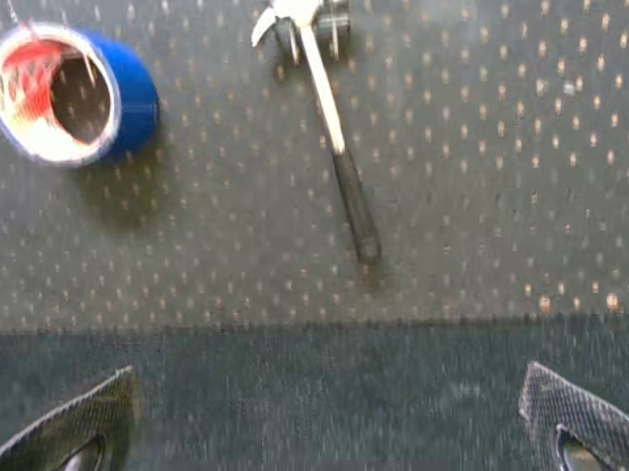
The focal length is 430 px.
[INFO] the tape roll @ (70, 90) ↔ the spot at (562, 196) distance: 37.5 cm
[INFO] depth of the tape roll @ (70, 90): 33.0 cm
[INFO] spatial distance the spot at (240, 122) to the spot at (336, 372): 19.9 cm
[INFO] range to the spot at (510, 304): 33.9 cm
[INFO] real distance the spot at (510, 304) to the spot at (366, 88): 20.4 cm
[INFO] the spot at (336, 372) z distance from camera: 32.0 cm
